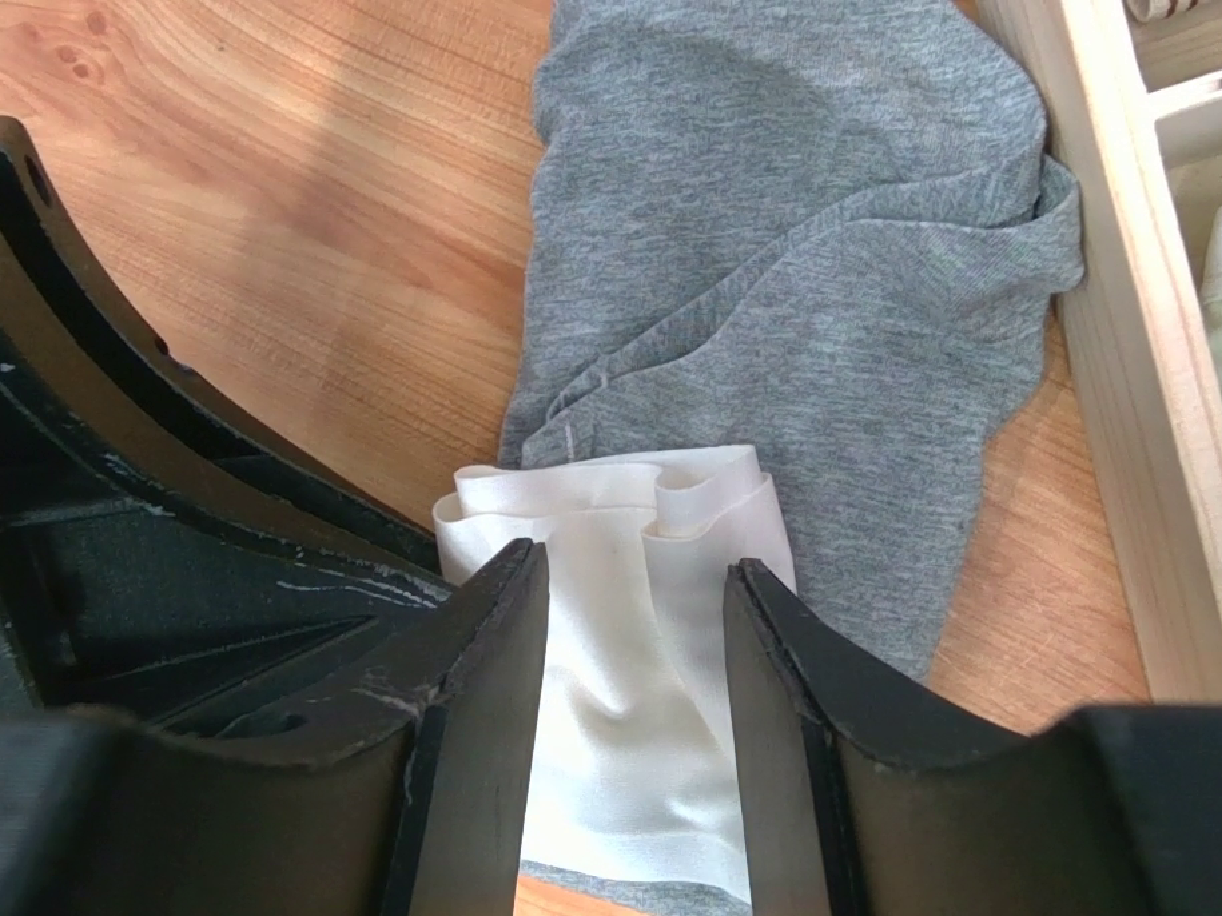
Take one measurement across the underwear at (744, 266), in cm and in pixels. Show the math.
Real size: about 9.8 cm
Endpoints: (533, 185), (1039, 381)
Size in the image = sqrt((1039 - 533)^2 + (381 - 185)^2) = 543 px
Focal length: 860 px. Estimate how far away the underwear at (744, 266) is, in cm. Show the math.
Distance = focal length * real size / size in the image = 860 * 9.8 / 543 = 15.5 cm
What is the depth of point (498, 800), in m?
0.108
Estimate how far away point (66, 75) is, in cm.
20.2
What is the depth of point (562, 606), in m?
0.156
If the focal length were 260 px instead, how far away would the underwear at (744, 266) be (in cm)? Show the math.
Distance = focal length * real size / size in the image = 260 * 9.8 / 543 = 4.7 cm
